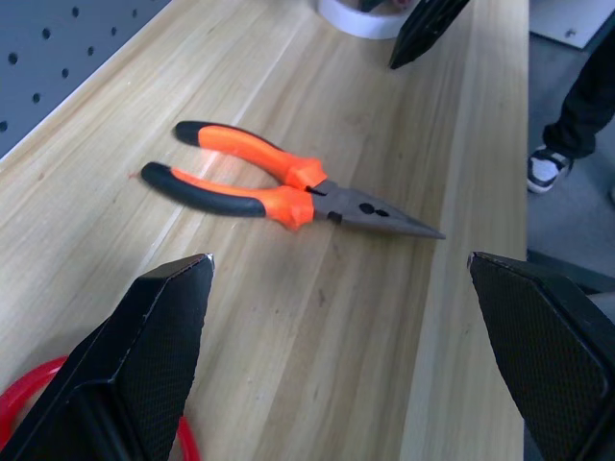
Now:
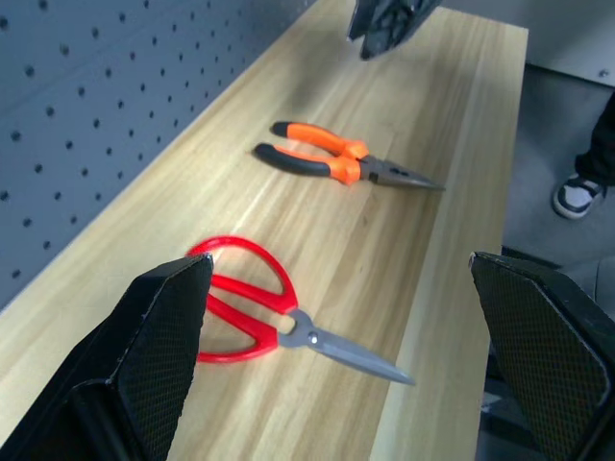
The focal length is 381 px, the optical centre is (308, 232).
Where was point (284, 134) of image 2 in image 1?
[195, 143]
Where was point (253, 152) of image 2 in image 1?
[142, 175]
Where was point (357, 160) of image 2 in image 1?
[309, 192]
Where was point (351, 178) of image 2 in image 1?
[298, 221]
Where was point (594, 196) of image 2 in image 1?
[560, 169]
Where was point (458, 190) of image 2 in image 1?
[459, 231]
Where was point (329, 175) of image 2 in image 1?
[263, 216]
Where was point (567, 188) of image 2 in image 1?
[535, 161]
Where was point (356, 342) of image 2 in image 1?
out of view
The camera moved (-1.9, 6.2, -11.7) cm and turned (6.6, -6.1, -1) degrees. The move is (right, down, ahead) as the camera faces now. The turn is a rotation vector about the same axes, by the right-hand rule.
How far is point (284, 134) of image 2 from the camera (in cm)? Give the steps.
In image 1: (195, 143)
Lens distortion: small
Corrected for the turn = (195, 143) rotated by (-6.6, 6.1, 1) degrees = (241, 188)
Parallax in y = 188 - 134 = 54 px
Pixels from centre = 188 - 232 = -44 px
Depth = (focal length × move down - pixels from centre × move ahead) / parallax = (381 × 6.2 - (-44) × (-11.7)) / 54 = (2362.2 - 514.8) / 54 = 1847.4 / 54 = 34.2 cm
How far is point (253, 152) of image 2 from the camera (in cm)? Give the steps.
In image 1: (142, 175)
Lens distortion: small
Corrected for the turn = (142, 175) rotated by (-6.6, 6.1, 1) degrees = (190, 218)
Parallax in y = 218 - 152 = 66 px
Pixels from centre = 218 - 232 = -14 px
Depth = (focal length × move down - pixels from centre × move ahead) / parallax = (381 × 6.2 - (-14) × (-11.7)) / 66 = (2362.2 - 163.8) / 66 = 2198.4 / 66 = 33.3 cm
